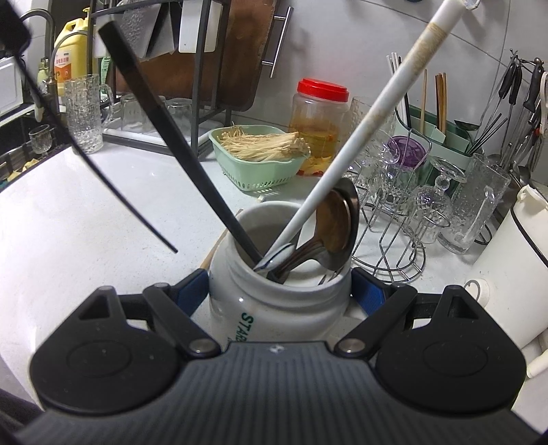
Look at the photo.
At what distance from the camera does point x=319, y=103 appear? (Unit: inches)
15.2 inches

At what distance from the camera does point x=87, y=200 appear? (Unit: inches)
11.6 inches

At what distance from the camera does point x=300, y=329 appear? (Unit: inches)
3.9 inches

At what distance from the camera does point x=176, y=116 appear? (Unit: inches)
17.2 inches

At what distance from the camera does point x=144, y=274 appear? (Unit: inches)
9.1 inches

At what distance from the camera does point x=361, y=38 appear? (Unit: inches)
14.8 inches

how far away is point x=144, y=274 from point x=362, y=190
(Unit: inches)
11.4 inches

